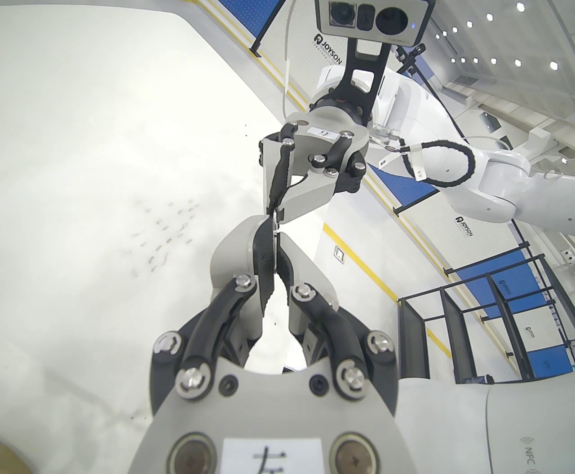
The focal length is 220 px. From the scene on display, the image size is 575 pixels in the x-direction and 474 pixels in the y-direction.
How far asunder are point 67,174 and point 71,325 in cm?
14.8

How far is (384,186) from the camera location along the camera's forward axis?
3.245 metres

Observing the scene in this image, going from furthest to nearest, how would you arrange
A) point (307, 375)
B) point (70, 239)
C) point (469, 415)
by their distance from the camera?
point (469, 415), point (70, 239), point (307, 375)

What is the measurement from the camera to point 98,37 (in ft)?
0.968

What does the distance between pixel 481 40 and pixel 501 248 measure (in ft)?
12.697

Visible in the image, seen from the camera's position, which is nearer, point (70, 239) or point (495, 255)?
point (70, 239)

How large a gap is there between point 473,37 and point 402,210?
3746mm

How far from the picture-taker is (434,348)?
2488 mm

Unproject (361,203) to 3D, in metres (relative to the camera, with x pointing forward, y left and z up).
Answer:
(2.773, -1.075, 0.446)

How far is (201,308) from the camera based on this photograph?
9.40 inches

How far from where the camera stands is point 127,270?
0.673 ft

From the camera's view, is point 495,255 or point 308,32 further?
point 495,255

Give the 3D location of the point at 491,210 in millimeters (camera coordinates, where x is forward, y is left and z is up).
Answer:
(327, -343, 43)

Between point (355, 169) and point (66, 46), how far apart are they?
1.365 ft

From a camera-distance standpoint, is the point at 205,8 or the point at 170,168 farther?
the point at 205,8

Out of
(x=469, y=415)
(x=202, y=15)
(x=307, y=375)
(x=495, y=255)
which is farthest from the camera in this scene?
(x=495, y=255)

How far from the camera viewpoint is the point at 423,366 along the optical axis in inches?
68.28

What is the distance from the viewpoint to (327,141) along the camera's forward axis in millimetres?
163

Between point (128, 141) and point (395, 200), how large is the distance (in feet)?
12.101

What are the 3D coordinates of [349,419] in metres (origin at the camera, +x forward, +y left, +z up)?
(0.053, -0.018, -0.047)

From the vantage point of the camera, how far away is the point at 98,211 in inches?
8.22

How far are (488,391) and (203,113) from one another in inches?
24.77

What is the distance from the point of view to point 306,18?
2.245 m
